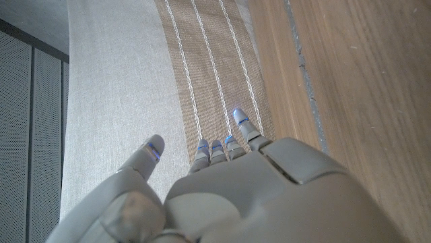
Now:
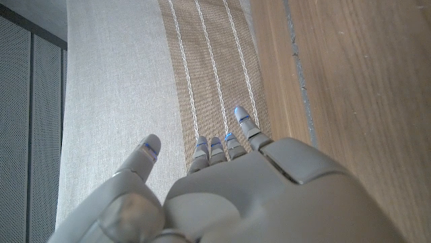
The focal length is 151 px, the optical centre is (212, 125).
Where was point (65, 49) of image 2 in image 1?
[67, 62]
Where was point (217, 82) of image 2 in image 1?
[220, 91]
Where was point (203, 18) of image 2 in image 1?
[204, 29]
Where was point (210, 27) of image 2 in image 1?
[211, 37]
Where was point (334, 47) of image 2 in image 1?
[346, 61]
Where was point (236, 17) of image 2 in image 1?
[236, 27]
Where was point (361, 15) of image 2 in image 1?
[376, 31]
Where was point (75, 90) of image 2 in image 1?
[77, 103]
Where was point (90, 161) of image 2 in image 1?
[93, 175]
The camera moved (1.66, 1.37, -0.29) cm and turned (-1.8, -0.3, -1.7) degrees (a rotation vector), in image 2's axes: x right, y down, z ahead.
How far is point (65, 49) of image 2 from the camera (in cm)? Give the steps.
Same point in image 1: (67, 62)
Lens distortion: small, but non-square pixels can throw off triangulation
Depth ~ 129.4 cm
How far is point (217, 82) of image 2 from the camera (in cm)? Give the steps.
Same point in image 1: (220, 91)
Lens distortion: small
Without the rotation = (220, 91) rotated by (1.8, 0.3, 1.7) degrees = (222, 86)
Parallax in x = 222 - 217 = 5 px, too small to triangulate
Depth ~ 53.9 cm
